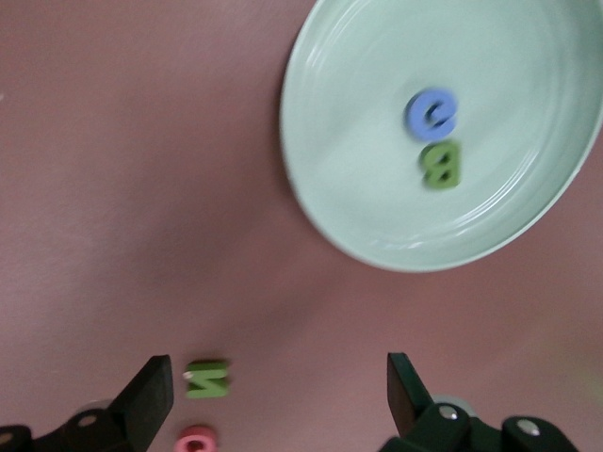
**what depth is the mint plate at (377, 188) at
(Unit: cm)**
Around 23.9 centimeters.

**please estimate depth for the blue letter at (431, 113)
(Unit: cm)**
Around 21.7 centimeters.

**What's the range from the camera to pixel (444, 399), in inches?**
Around 13.4 inches.

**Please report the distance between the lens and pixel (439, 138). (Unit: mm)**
Around 224 millimeters.

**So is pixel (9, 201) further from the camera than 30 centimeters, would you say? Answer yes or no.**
No.

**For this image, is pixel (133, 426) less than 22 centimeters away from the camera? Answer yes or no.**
Yes.

